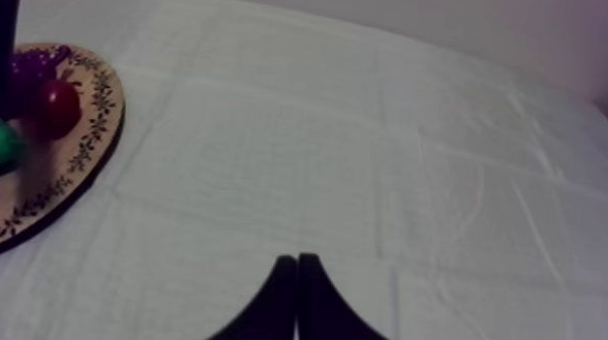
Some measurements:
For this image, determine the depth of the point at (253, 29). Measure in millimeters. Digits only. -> 524
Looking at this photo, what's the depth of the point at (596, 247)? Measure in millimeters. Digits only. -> 392
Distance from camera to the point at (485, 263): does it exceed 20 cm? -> yes
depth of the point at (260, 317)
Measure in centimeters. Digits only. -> 7.6
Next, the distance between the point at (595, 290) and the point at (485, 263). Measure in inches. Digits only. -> 6.3
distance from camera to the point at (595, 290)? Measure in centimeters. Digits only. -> 34.7
